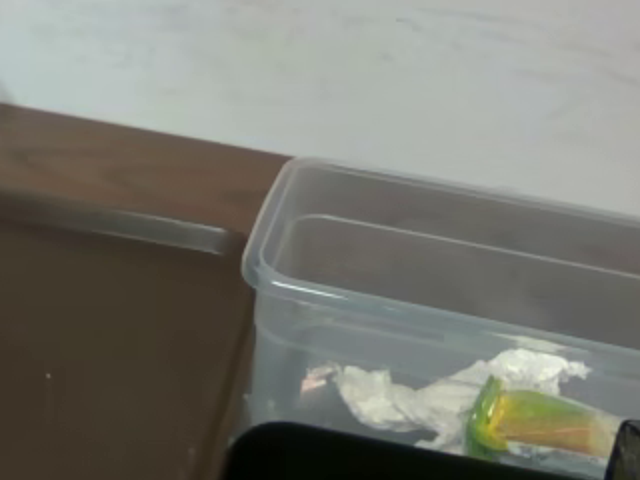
Along the camera's viewing axis, the point at x=315, y=407 is 31.9 cm out.
The point at x=97, y=143 lies at roughly 58.5 cm from the camera.
Seen from the camera, the point at x=115, y=49 lies at a depth of 59.6 cm.
